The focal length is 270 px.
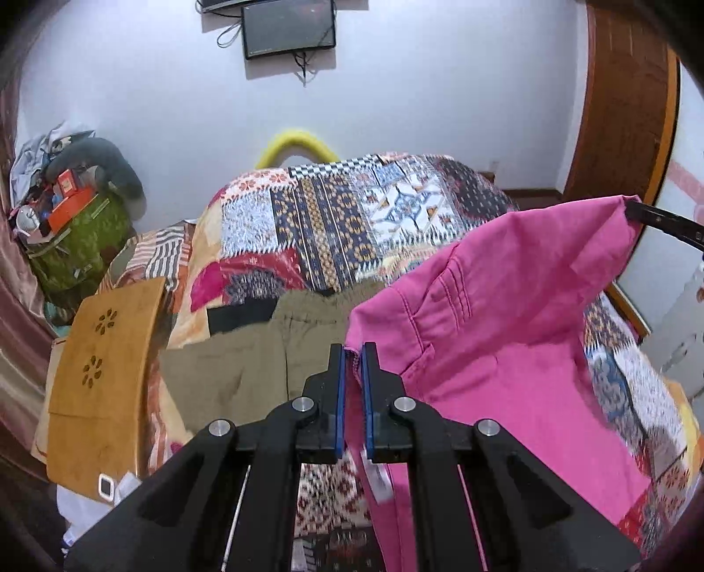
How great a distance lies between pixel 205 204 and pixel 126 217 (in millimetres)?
495

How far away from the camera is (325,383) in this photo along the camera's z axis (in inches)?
3.58

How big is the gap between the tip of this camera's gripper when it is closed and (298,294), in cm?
28.2

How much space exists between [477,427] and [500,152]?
1.93 meters

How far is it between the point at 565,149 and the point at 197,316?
2.58 m

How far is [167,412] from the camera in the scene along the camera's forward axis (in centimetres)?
28.0

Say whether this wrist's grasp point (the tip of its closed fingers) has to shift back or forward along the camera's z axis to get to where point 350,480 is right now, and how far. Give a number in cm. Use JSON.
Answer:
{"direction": "forward", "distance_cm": 8.6}

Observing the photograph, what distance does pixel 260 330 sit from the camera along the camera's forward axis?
1.222 ft

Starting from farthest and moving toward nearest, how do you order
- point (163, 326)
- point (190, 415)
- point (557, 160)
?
point (557, 160), point (163, 326), point (190, 415)

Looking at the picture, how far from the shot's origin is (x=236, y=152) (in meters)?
1.13

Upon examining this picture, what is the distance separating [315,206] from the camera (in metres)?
0.56

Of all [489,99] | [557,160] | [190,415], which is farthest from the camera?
[557,160]

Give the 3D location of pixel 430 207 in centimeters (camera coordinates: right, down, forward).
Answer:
(15.8, -15.6, 52.7)

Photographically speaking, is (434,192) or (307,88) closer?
(434,192)

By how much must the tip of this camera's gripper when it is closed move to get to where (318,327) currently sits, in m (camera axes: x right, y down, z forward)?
(-0.048, 0.027, 0.239)

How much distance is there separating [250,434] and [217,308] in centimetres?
39.0

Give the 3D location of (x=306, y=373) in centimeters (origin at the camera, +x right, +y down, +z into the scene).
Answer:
(-5.9, 11.4, 32.6)

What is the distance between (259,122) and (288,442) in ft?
4.43

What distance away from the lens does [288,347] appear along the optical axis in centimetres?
35.5

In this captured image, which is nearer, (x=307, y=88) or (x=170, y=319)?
(x=170, y=319)

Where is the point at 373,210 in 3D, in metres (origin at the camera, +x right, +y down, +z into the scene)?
(0.042, -0.158, 0.575)

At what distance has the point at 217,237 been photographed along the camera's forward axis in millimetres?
519

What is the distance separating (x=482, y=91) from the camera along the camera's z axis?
1.15 m

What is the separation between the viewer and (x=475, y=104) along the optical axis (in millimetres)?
1203

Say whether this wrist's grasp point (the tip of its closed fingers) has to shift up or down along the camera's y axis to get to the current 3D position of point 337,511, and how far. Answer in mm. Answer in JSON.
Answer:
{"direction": "down", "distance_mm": 185}

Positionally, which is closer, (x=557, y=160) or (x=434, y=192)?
(x=434, y=192)

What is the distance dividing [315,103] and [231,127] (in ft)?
1.36
